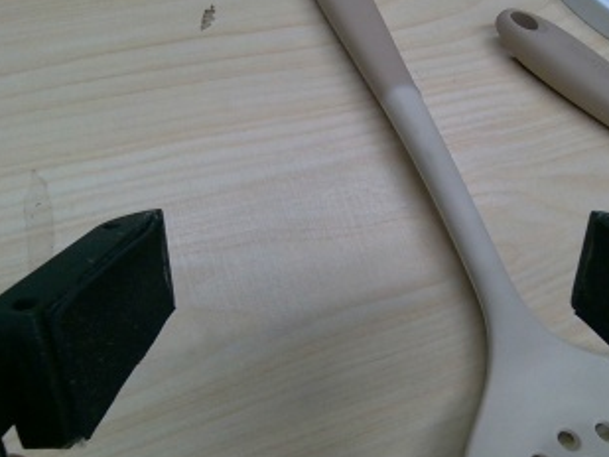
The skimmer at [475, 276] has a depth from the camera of 0.149 m.
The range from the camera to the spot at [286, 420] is 0.144 m.
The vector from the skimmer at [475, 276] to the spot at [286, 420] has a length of 0.082 m.
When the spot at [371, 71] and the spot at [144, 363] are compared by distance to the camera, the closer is the spot at [144, 363].
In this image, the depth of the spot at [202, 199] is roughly 0.174 m.
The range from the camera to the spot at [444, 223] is 0.168 m.
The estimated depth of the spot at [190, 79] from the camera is 0.194 m.
